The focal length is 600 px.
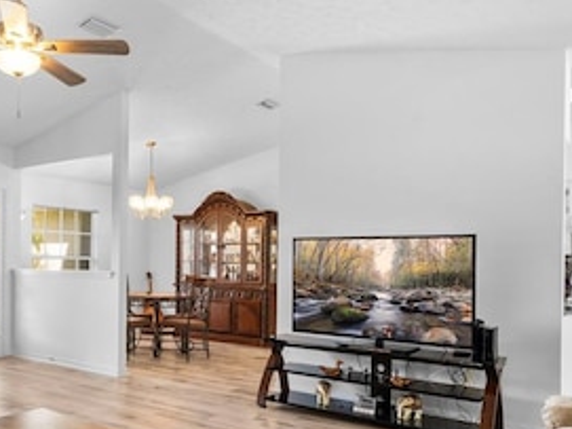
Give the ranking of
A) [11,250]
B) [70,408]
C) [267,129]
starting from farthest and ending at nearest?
1. [267,129]
2. [11,250]
3. [70,408]

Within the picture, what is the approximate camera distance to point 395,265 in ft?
14.9

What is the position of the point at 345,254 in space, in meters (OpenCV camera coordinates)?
(0.40, 0.32, 4.70)

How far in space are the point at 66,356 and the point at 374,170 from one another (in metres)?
3.71

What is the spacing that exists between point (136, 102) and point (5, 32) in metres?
3.39

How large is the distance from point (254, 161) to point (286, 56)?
4.08m

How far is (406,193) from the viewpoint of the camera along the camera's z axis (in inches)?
187

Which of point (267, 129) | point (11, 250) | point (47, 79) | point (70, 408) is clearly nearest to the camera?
point (70, 408)

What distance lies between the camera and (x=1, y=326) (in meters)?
6.45

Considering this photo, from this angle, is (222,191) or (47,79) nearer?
(47,79)

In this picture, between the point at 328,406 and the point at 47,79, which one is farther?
the point at 47,79

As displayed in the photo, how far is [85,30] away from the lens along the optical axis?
465cm

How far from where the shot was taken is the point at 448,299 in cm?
435

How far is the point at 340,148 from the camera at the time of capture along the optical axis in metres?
4.96

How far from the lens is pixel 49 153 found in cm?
645

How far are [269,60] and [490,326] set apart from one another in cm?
295

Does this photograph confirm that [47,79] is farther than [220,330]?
No

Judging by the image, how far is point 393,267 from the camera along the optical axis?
4557 mm

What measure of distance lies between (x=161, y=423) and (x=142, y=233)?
611cm

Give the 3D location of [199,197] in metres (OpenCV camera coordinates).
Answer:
(-1.39, -0.26, 9.41)

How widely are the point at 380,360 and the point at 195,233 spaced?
5207 mm

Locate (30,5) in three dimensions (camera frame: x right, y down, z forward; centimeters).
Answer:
(-186, -152, 427)

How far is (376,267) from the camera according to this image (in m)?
4.59
